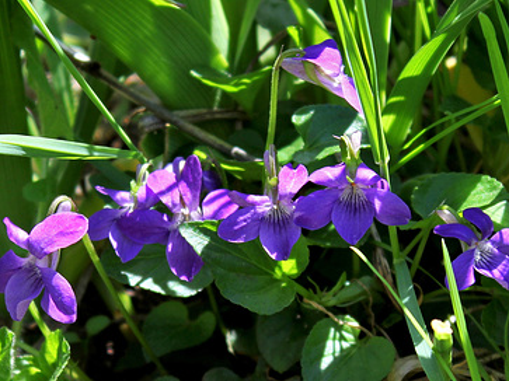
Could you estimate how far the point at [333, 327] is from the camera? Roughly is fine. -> I'd say 38 centimeters.
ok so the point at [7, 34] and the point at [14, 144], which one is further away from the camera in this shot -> The point at [7, 34] sits farther back.
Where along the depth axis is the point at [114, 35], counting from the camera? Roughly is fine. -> It's 41 centimeters away.
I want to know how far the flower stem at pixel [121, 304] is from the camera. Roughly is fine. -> 40 centimeters or so.
